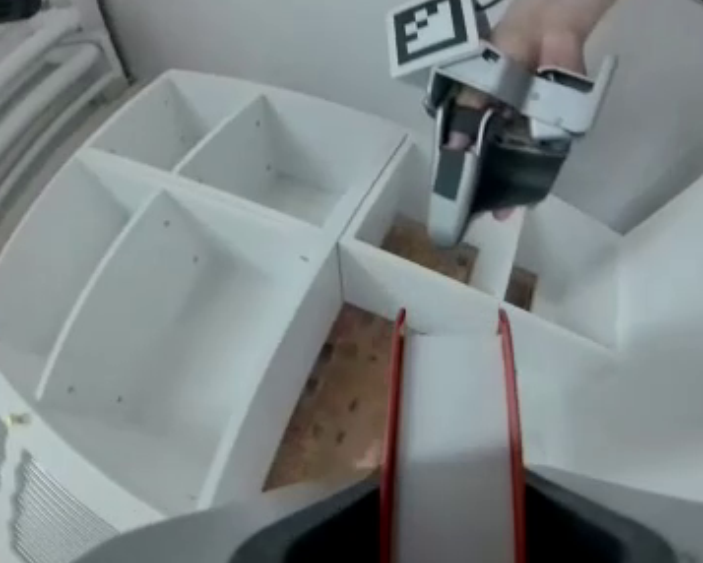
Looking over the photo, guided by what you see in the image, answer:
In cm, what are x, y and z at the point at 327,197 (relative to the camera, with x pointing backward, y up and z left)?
(-78.9, 21.5, 6.5)

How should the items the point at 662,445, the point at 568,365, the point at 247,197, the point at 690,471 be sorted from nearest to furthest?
1. the point at 690,471
2. the point at 662,445
3. the point at 568,365
4. the point at 247,197

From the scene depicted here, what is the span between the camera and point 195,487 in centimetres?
38.7

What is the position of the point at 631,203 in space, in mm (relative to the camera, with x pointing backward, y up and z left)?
(-638, 275, -819)

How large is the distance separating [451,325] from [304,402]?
360 millimetres

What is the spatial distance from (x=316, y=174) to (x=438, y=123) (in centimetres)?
60.8

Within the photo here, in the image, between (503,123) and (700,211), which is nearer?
(503,123)

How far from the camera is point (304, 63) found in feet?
2.88

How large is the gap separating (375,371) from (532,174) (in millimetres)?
549

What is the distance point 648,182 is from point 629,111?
23.6cm

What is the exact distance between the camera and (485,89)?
0.512ft

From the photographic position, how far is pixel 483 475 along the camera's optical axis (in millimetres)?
72

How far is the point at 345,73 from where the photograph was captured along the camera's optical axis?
2.772 feet

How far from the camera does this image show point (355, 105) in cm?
92.5

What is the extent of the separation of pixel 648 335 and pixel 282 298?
70.2cm

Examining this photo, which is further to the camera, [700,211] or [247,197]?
[247,197]

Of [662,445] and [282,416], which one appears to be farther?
[282,416]

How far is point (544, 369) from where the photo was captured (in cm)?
50.0

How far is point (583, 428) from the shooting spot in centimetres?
37.0

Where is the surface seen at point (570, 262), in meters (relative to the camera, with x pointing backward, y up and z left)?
(-0.578, 0.059, -0.508)

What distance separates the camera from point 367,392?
2.091 feet

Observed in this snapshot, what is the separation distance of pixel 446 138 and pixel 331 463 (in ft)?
2.05

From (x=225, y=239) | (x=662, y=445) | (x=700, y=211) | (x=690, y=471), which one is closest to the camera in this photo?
(x=690, y=471)
